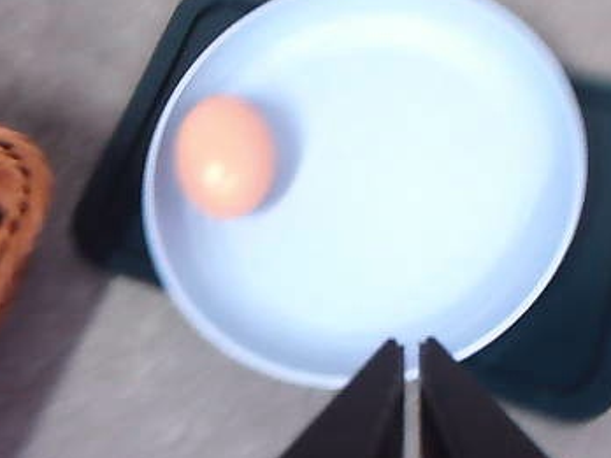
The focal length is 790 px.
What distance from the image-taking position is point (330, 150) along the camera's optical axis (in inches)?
15.07

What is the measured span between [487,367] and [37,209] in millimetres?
200

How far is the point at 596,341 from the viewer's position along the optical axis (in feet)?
1.110

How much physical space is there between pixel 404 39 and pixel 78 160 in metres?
0.174

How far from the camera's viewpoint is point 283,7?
387 mm

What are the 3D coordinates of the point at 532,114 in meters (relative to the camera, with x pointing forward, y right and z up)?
(0.357, 0.105, 0.053)

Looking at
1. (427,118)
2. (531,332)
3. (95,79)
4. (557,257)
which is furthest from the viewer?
(95,79)

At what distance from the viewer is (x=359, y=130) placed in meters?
0.383

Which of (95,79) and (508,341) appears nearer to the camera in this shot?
(508,341)

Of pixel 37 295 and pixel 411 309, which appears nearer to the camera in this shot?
pixel 411 309

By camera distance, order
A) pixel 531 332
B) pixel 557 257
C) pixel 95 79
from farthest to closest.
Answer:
pixel 95 79
pixel 531 332
pixel 557 257

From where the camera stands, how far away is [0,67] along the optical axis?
44.1 cm

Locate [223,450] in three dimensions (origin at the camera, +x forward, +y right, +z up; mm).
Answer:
(360, -34, -95)

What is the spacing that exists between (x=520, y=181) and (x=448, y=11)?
0.091 meters

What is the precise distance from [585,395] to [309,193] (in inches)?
6.04

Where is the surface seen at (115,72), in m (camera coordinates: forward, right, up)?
(0.428, -0.099, 0.082)

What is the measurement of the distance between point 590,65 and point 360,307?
0.168 m

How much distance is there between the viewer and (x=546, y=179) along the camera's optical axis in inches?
13.67

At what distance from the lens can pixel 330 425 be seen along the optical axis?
0.311ft

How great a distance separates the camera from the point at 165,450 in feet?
1.195

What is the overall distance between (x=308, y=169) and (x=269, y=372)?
100mm

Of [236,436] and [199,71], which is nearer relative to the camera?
[236,436]

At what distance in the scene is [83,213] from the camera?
1.304ft
